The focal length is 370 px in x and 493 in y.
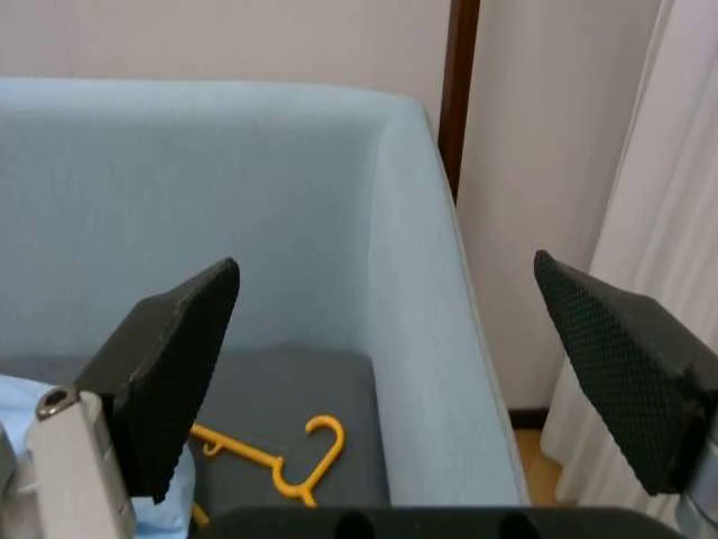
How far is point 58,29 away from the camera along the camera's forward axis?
2.160 feet

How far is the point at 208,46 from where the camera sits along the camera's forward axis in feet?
2.235

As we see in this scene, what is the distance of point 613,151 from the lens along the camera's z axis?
0.787 metres

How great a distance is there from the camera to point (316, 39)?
69.1 centimetres

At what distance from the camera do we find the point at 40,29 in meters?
0.656

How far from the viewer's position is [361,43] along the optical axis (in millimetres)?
698

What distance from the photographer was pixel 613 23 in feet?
2.320

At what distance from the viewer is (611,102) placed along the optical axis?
2.474 ft

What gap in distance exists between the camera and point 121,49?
675mm
